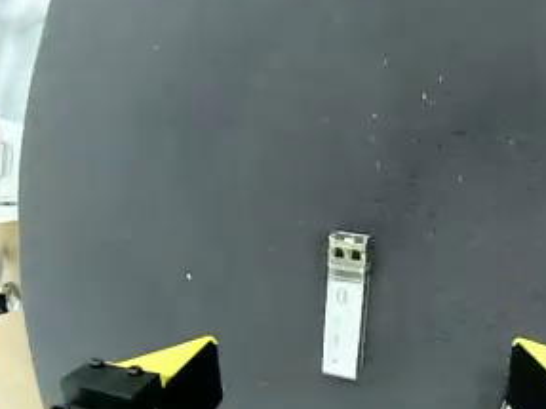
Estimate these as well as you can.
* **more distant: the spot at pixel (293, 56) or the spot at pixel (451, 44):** the spot at pixel (293, 56)
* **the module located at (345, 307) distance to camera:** 14.6cm
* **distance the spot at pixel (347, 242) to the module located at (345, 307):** 2.5cm
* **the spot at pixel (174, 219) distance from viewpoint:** 19.1cm
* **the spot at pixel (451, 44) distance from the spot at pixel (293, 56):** 6.4cm
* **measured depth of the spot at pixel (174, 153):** 19.0cm
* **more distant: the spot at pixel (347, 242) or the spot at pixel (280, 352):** the spot at pixel (280, 352)
